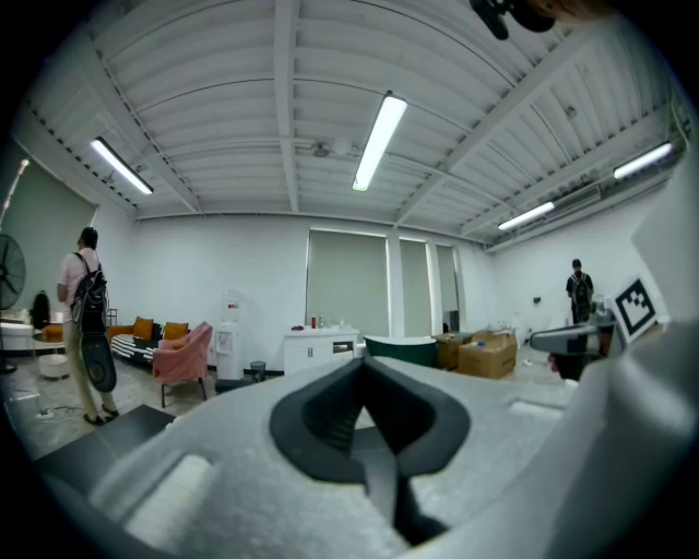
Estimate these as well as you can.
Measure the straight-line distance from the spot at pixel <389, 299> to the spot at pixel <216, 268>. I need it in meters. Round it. About 3.0m
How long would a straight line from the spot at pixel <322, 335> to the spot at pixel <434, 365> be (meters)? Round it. About 1.8m
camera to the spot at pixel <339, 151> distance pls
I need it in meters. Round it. About 1.3m
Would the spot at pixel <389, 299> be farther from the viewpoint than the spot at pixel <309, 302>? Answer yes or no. Yes
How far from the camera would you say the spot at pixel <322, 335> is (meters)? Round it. About 2.0m
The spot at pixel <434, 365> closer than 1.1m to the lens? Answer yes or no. No
